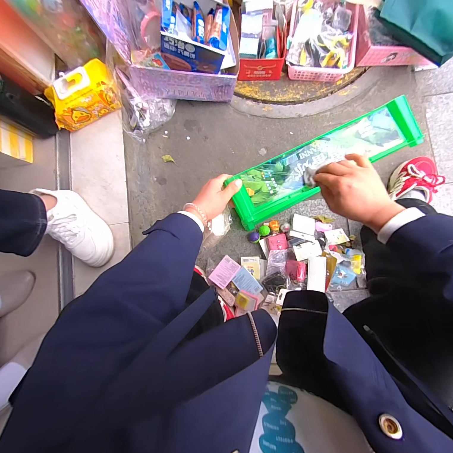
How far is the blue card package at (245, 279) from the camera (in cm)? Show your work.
Opposite edges: (236, 273), (258, 296)
Actual size ≈ 9.7 cm
Size in the image = sqrt((258 - 236)^2 + (296 - 273)^2) = 32 px
Focal length ≈ 210 px
Depth = focal length * actual size / size in the image = 210 * 9.7 / 32 = 63.7 cm
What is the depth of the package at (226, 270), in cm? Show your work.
Opposite edges: (234, 260), (214, 285)
Actual size ≈ 9.7 cm
Size in the image = sqrt((234 - 214)^2 + (285 - 260)^2) = 32 px
Depth = focal length * actual size / size in the image = 210 * 9.7 / 32 = 63.7 cm
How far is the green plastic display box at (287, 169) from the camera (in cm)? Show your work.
Opposite edges: (234, 207), (414, 117)
Actual size ≈ 40.7 cm
Size in the image = sqrt((414 - 234)^2 + (207 - 117)^2) = 201 px
Depth = focal length * actual size / size in the image = 210 * 40.7 / 201 = 42.5 cm
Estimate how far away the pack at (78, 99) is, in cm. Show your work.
Opposite edges: (54, 115), (116, 82)
Actual size ≈ 19.9 cm
Size in the image = sqrt((116 - 54)^2 + (115 - 82)^2) = 70 px
Depth = focal length * actual size / size in the image = 210 * 19.9 / 70 = 59.7 cm
